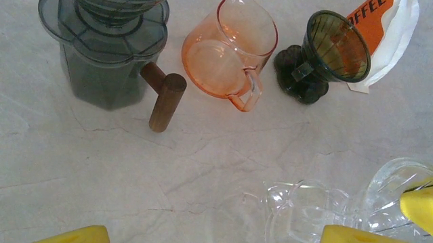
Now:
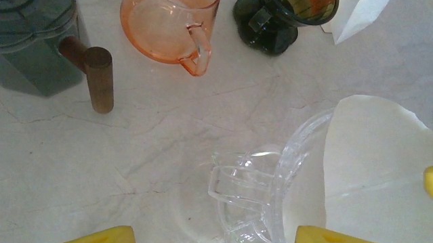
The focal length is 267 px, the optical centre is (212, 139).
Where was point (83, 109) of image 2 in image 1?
[137, 126]
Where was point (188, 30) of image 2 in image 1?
[244, 71]
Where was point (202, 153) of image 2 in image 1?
[236, 182]
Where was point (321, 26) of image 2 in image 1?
[348, 85]
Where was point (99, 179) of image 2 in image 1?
[143, 191]
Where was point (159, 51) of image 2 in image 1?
[209, 86]
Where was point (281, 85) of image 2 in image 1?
[310, 131]
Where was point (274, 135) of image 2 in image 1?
[301, 175]
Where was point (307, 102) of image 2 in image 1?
[333, 150]
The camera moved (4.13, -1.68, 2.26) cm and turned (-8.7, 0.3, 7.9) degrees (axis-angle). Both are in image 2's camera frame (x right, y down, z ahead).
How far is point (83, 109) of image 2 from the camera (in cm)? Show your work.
Same point in image 1: (137, 126)
Lens distortion: small
With the camera's turn undone = (137, 126) rotated by (8.7, -0.3, -7.9) degrees = (130, 96)
Shift in x = 130 − 83 = 47 px
Pixels from centre = 130 − 212 = -82 px
Depth = (focal length × move right − pixels from centre × move ahead) ÷ shift = (267 × 4.13 − (-82) × 2.26) ÷ 47 = (1102.71 − (-185.32)) ÷ 47 = 1288.03 ÷ 47 = 27.4 cm
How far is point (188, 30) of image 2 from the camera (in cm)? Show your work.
Same point in image 1: (244, 71)
Lens distortion: small
With the camera's turn undone = (244, 71) rotated by (8.7, -0.3, -7.9) degrees = (231, 22)
Shift in x = 231 − 188 = 43 px
Pixels from centre = 231 − 212 = 19 px
Depth = (focal length × move right − pixels from centre × move ahead) ÷ shift = (267 × 4.13 − 19 × 2.26) ÷ 43 = (1102.71 − 42.94) ÷ 43 = 1059.77 ÷ 43 = 24.6 cm
